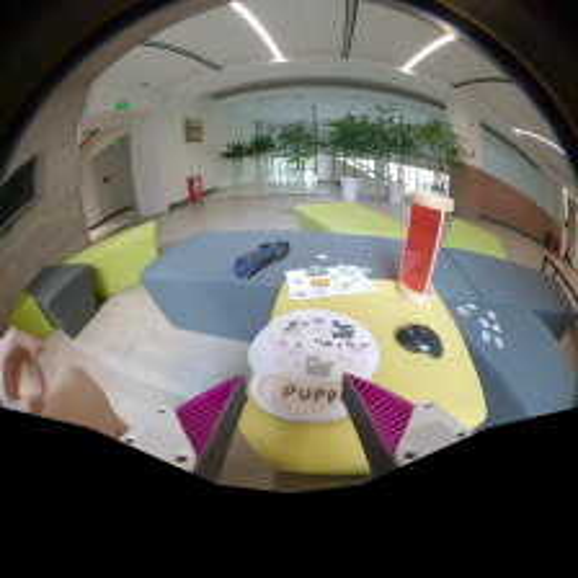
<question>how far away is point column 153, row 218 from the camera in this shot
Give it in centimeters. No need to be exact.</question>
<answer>About 376 centimeters.</answer>
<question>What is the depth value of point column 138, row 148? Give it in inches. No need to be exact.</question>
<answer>About 130 inches.</answer>
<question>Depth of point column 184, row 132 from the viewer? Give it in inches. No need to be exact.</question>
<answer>About 153 inches.</answer>
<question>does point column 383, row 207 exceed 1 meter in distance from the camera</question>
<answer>Yep.</answer>
